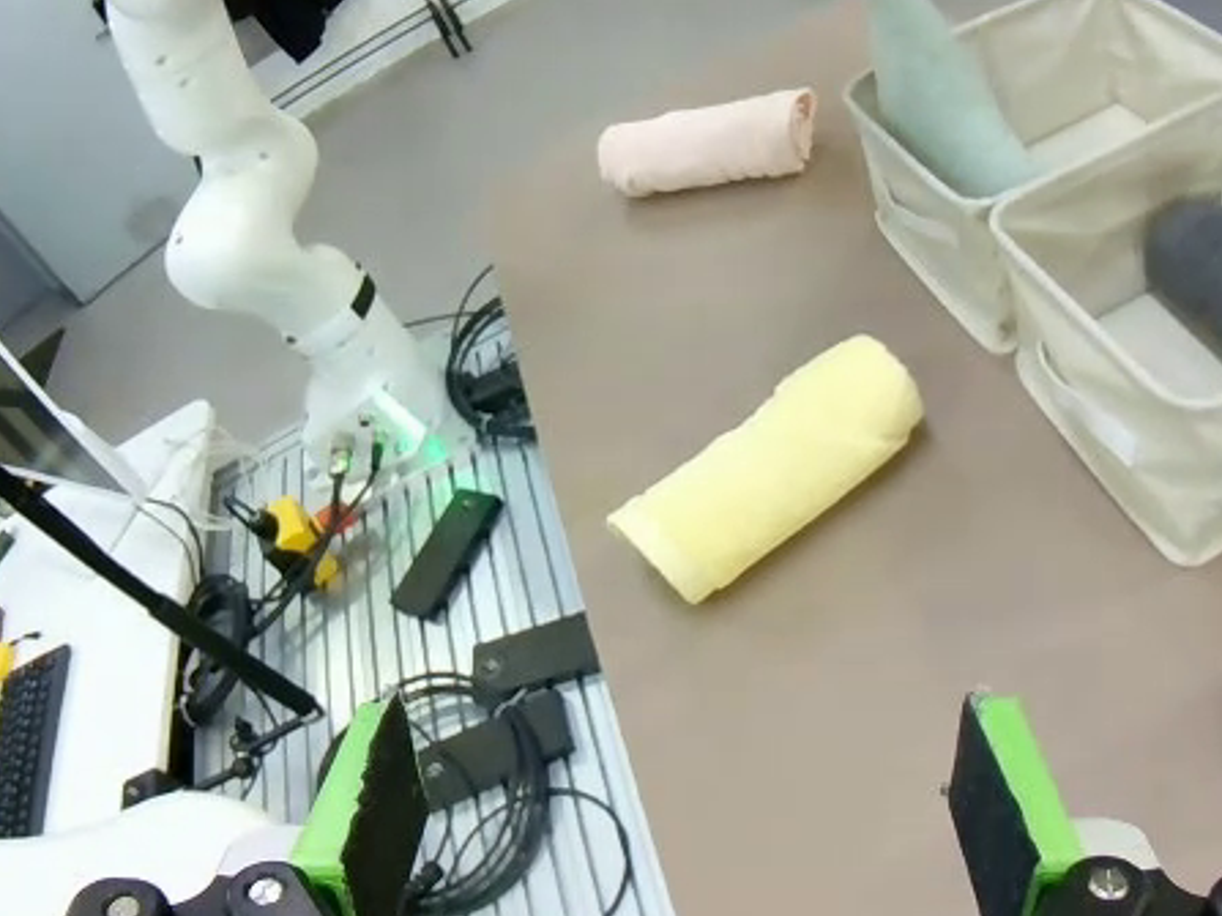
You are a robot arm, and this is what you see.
**Question:** What is the longest measurement of the pink roll in centimetres?
**Answer:** around 22.1 cm

**Question:** How far from the keyboard at column 28, row 709 is the pink roll at column 747, row 140 in centimetres?
**Answer:** around 103.3 cm

